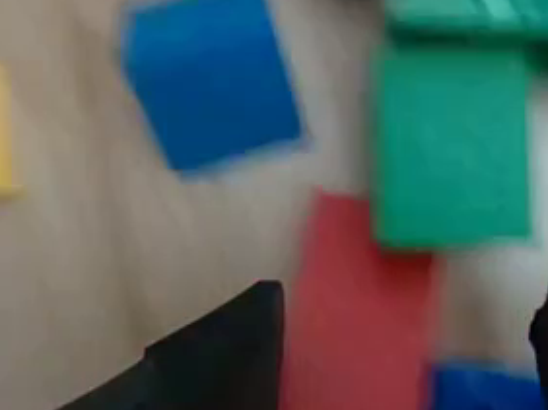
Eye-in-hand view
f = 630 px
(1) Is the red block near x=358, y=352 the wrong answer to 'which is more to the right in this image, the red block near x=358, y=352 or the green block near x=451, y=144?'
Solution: Yes.
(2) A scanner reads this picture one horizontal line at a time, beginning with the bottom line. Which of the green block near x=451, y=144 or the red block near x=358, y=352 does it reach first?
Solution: The red block.
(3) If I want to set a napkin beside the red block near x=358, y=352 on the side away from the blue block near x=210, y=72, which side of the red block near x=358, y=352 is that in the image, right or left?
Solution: Right.
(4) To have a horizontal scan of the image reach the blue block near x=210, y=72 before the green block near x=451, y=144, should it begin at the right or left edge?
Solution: Left.
